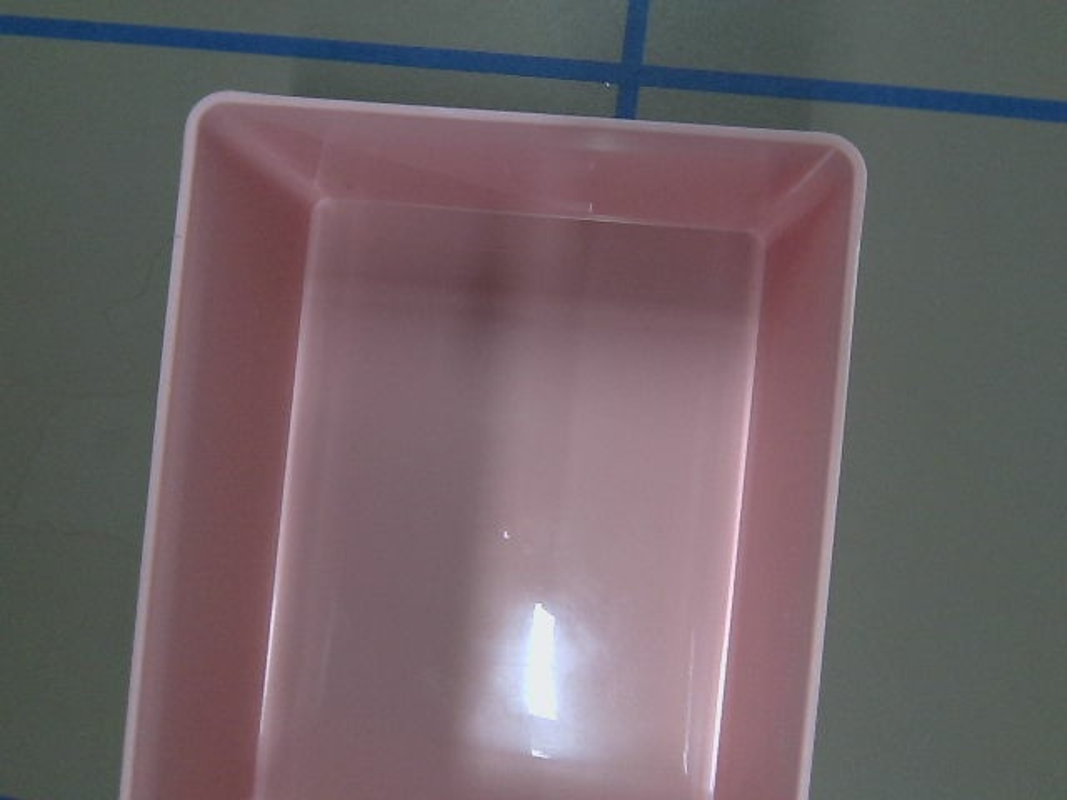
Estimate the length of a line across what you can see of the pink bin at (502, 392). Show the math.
Physical size ~ 24.2 cm
Edges: (156, 438), (834, 498)
Size in the image = sqrt((834 - 156)**2 + (498 - 438)**2) = 681 px
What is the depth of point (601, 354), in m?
0.368
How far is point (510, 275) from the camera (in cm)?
37.1
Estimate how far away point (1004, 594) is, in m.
0.356
